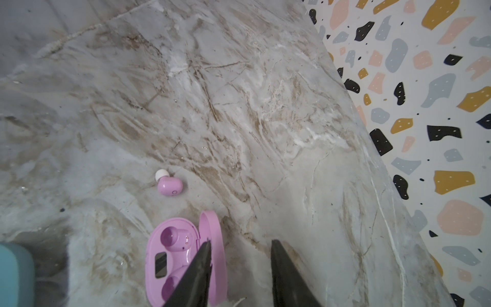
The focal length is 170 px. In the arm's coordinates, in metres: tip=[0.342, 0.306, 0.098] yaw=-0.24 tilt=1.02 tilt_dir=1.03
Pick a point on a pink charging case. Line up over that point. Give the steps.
Pink charging case: at (176, 239)
Where the gripper would land: (220, 250)
Error right in the picture ≈ -0.026 m
Error up in the picture ≈ 0.008 m
Picture right, in the arm's axes = (cos(yaw), sin(yaw)) = (cos(-0.24), sin(-0.24)) = (0.971, -0.238)
Picture up, in the arm's axes = (-sin(yaw), cos(yaw)) = (0.238, 0.971)
Move = error right × picture right + error up × picture up = -0.026 × (0.971, -0.238) + 0.008 × (0.238, 0.971) = (-0.023, 0.014) m
Target = tip + move = (0.342, 0.306) + (-0.023, 0.014) = (0.319, 0.320) m
Length of the move = √((-0.023)² + 0.014²) = 0.027 m
Lined up before the move (within 0.02 m)? 0.027 ≥ 0.02, so no
